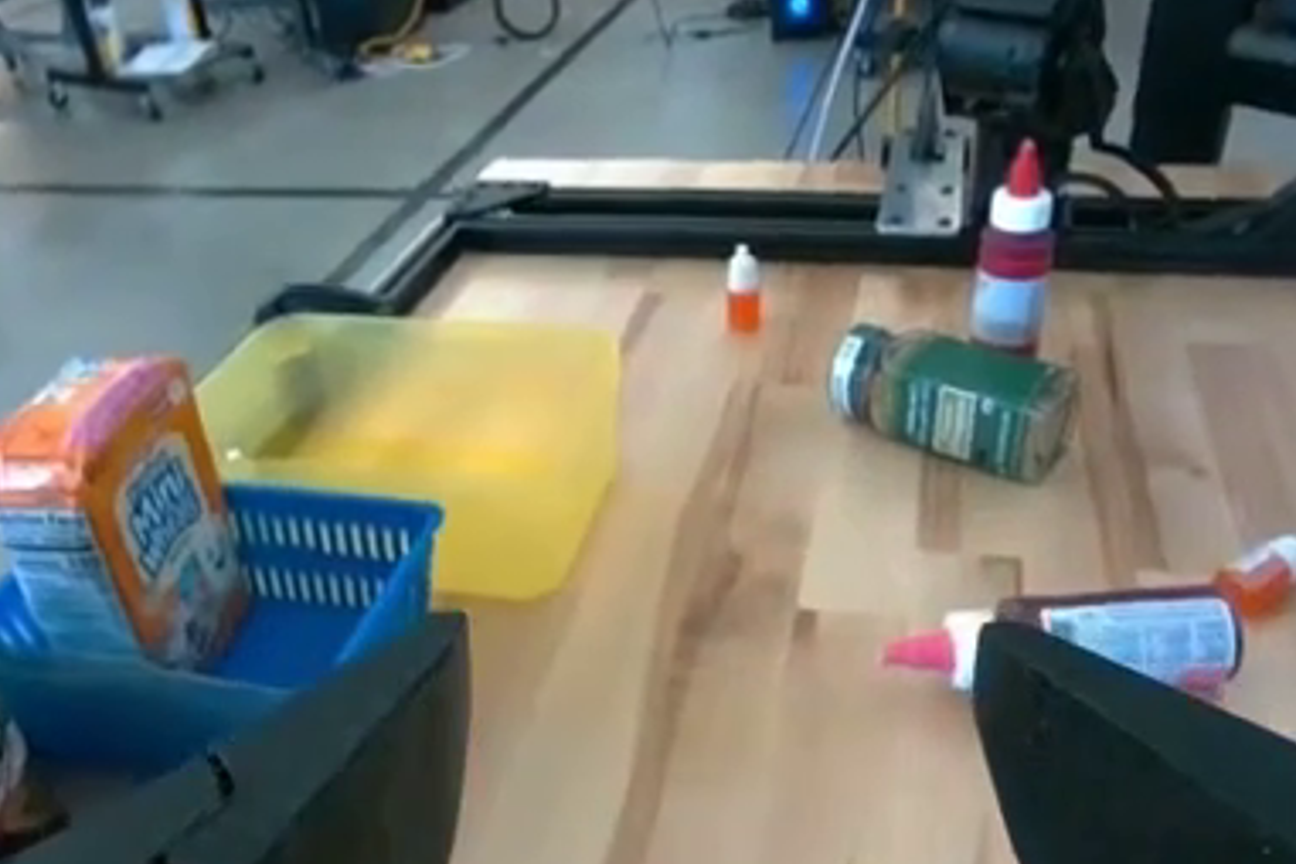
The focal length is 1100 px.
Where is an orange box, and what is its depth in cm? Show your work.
Pixel: (113, 505)
Edges: (9, 551), (222, 490)
Size in pixels = √((222 - 9)² + (551 - 490)²) = 222 px
Physical size ≈ 8.2 cm
Depth = focal length × physical size / size in pixels = 1100 × 8.2 / 222 = 40.6 cm
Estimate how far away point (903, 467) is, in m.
0.52
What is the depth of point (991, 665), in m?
0.10
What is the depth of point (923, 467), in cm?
51.6
